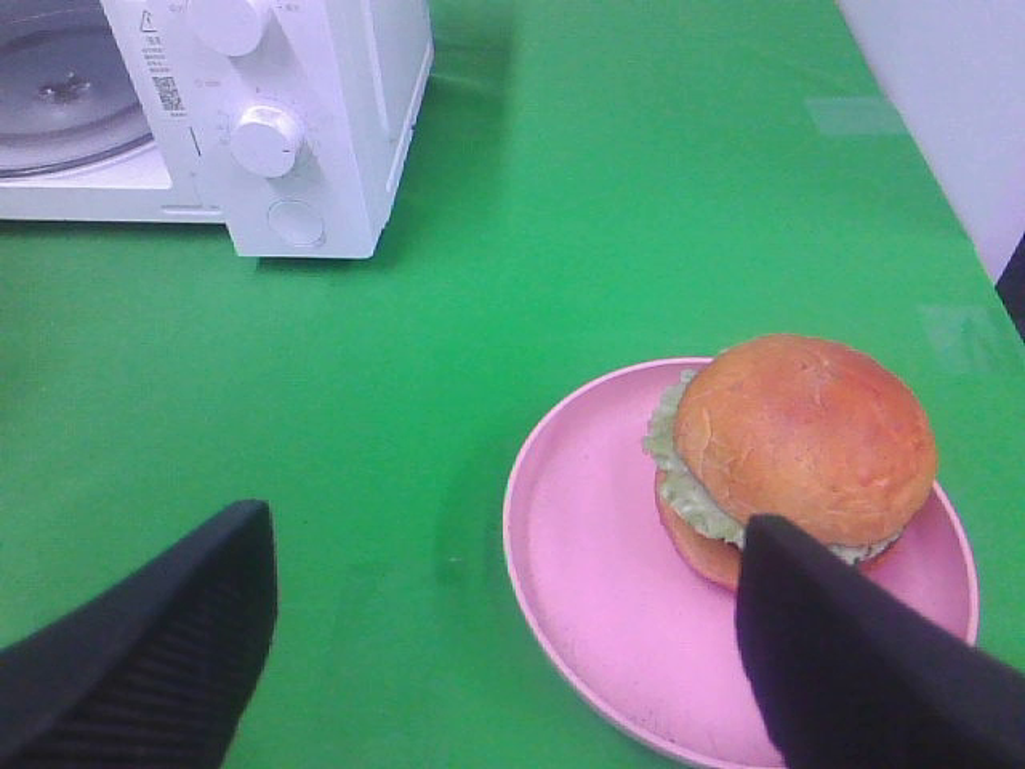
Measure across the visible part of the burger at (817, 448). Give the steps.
True span ≈ 11.6 cm
Endpoints: (656, 481), (929, 426)
Span in pixels = sqrt((929 - 656)^2 + (481 - 426)^2) = 278 px
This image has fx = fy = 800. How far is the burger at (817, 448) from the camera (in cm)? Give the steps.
Distance = focal length * true span / span in pixels = 800 * 11.6 / 278 = 33.4 cm
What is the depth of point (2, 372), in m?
0.49
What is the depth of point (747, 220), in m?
0.57
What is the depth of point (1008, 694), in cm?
7.5
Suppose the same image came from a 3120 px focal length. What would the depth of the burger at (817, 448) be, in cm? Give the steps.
Distance = focal length * true span / span in pixels = 3120 * 11.6 / 278 = 130.2 cm
